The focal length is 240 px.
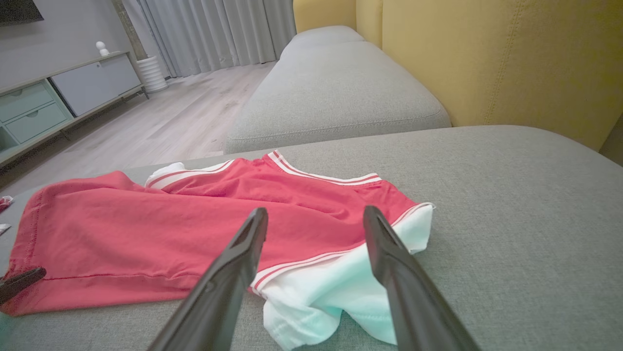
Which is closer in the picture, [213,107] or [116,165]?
[116,165]

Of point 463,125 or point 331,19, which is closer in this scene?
point 463,125

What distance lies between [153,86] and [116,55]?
58.0 centimetres

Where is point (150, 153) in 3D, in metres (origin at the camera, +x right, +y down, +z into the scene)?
(-0.977, -0.250, 1.430)

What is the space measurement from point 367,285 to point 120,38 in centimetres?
375.8

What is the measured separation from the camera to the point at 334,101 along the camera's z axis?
0.59 metres

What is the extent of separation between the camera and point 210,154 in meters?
1.29

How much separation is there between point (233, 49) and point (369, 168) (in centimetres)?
371.5

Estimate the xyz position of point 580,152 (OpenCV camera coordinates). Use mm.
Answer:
(360, -58, 303)

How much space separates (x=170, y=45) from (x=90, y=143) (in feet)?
7.28

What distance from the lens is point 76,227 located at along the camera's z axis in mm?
237

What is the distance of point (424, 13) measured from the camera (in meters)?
0.69

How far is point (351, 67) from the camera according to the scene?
805mm

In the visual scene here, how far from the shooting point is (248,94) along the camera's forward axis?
2102 millimetres

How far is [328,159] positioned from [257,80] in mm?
2520

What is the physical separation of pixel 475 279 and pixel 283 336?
149 millimetres

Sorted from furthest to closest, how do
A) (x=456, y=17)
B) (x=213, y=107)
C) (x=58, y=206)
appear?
(x=213, y=107), (x=456, y=17), (x=58, y=206)

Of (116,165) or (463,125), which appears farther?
(116,165)

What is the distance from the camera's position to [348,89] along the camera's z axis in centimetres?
63.1

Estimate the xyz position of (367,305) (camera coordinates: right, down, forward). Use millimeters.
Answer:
(37, 74, 159)

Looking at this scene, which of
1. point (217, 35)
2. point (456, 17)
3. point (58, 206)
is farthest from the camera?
point (217, 35)

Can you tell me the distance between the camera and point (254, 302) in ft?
0.62

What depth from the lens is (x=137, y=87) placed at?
8.090ft
